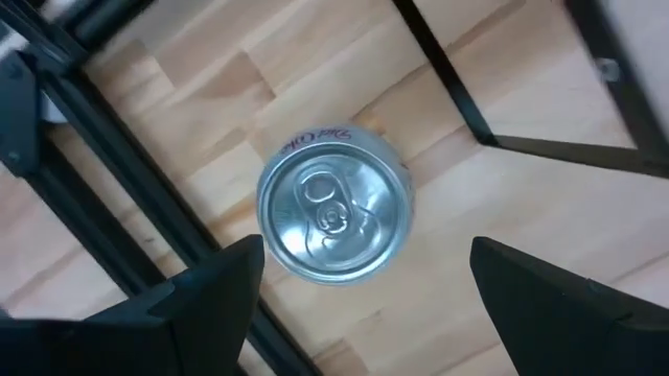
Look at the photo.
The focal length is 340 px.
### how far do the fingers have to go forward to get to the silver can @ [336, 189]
1.8 centimeters

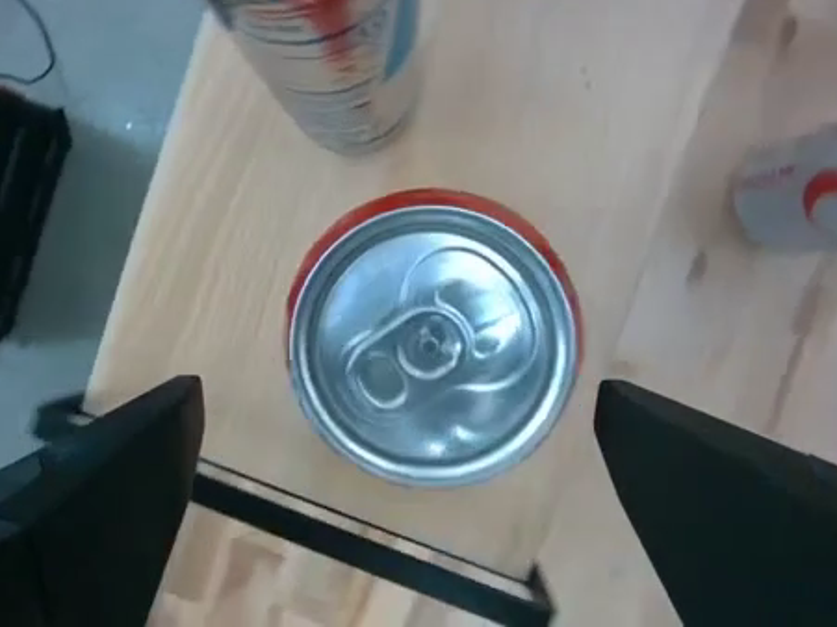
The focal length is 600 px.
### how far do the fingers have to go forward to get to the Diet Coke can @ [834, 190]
17.2 centimeters

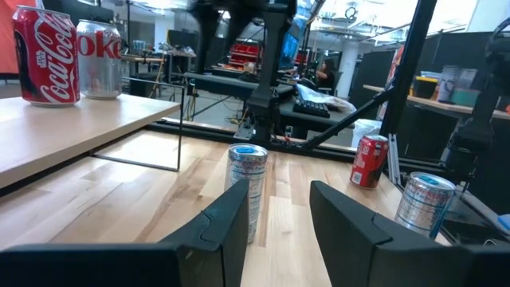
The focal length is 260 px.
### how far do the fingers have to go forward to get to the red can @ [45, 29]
25.4 centimeters

